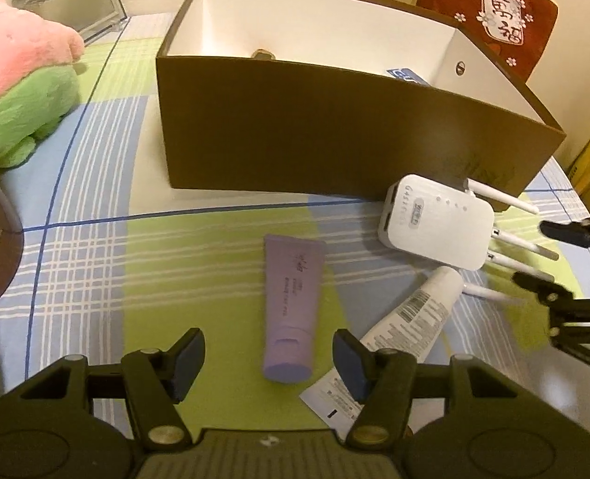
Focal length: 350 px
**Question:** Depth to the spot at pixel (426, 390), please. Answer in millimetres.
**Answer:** Around 87 millimetres

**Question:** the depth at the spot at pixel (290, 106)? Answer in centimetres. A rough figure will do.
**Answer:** Around 21 centimetres

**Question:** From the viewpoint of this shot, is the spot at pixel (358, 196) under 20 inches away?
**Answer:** Yes

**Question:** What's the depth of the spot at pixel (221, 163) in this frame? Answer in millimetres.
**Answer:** Around 251 millimetres

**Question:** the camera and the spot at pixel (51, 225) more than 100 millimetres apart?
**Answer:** Yes

